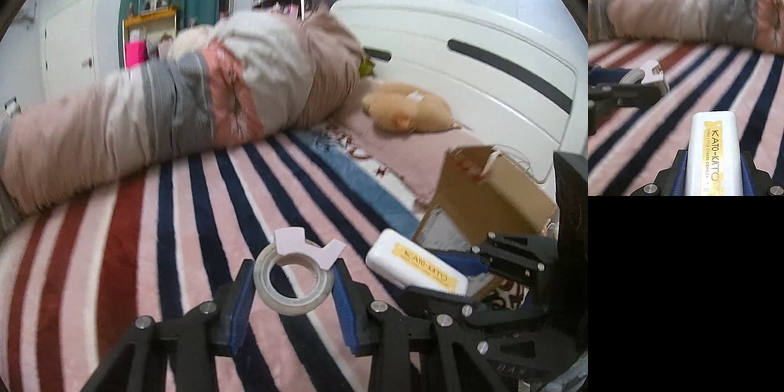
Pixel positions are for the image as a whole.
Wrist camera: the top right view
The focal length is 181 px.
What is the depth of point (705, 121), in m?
0.133
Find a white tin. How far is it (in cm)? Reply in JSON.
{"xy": [713, 168], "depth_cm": 10.3}
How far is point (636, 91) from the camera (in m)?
0.128
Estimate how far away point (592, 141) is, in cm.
27.8
